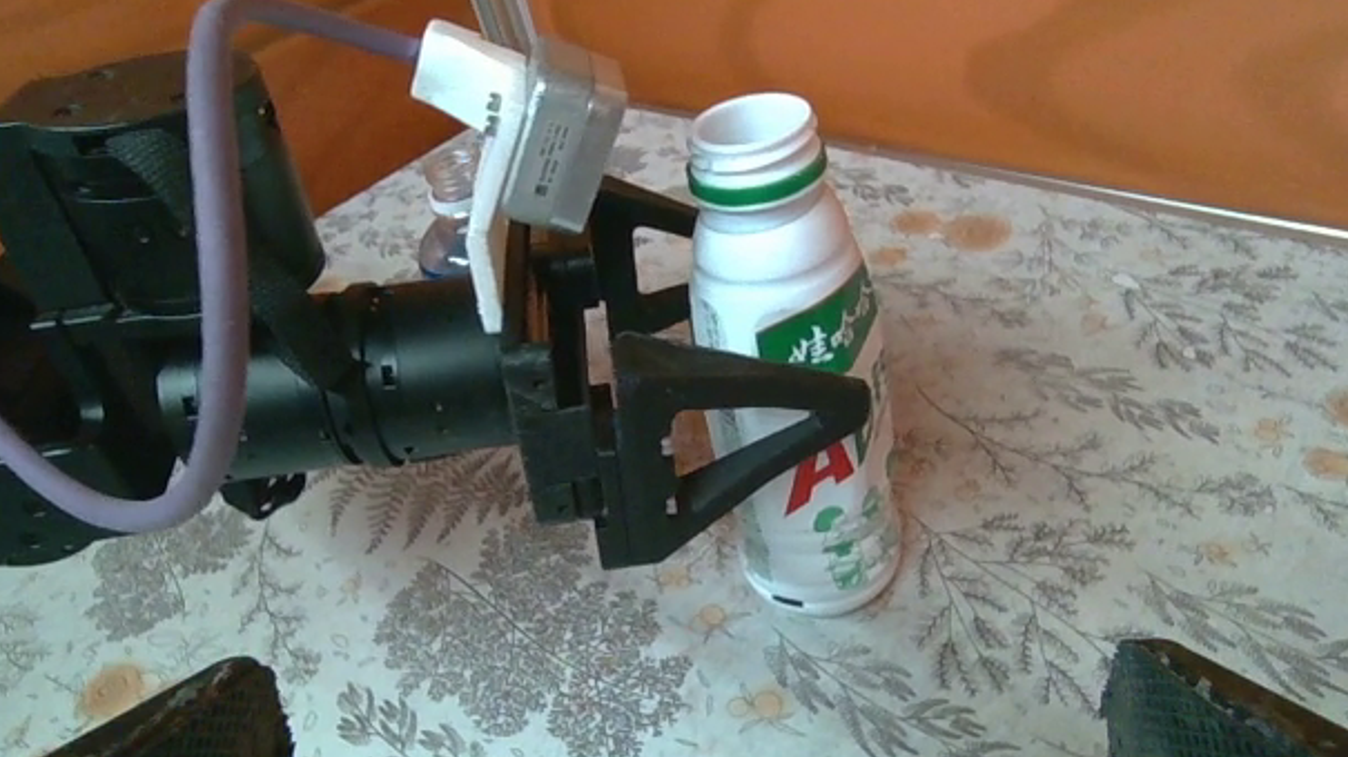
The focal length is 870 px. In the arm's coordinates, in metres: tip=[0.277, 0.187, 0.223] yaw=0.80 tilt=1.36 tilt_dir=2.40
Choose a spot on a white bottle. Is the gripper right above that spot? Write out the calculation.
White bottle: pixel (780, 292)
Where the gripper would land: below the image
Gap right in the image ~ 0.018 m
Gap up in the image ~ 0.161 m
Image right, in the arm's axes = (cos(yaw), sin(yaw)) = (cos(0.80), sin(0.80)) = (0.697, 0.717)
Image up, in the arm's axes = (-sin(yaw), cos(yaw)) = (-0.717, 0.697)
Move = gap right * image right + gap up * image up = 0.018 * (0.697, 0.717) + 0.161 * (-0.717, 0.697) = (-0.103, 0.125) m
Goal = tip + move = (0.277, 0.187) + (-0.103, 0.125) = (0.174, 0.312) m
Distance to move = sqrt((-0.103)**2 + 0.125**2) = 0.162 m
Lined up (within 0.02 m)? 0.162 >= 0.02, so no
